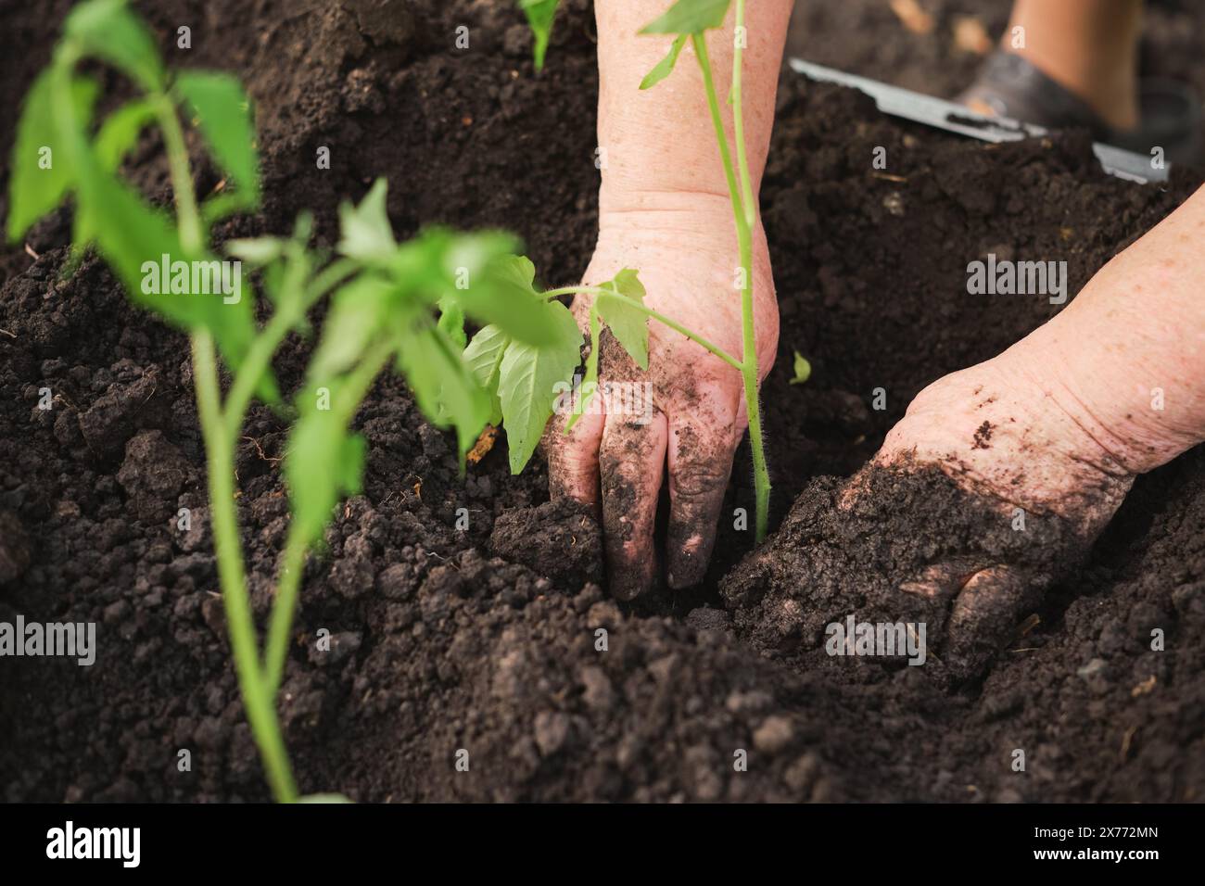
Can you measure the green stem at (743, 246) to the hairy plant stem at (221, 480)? 21.6 cm
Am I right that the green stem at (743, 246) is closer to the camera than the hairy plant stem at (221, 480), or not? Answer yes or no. No
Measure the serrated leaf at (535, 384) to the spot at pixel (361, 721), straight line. 14.2 cm
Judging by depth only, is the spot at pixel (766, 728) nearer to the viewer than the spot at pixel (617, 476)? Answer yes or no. Yes
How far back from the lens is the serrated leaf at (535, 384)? 60.3 cm
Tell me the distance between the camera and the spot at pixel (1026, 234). 80.0 cm
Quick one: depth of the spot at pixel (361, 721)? 60.0 cm
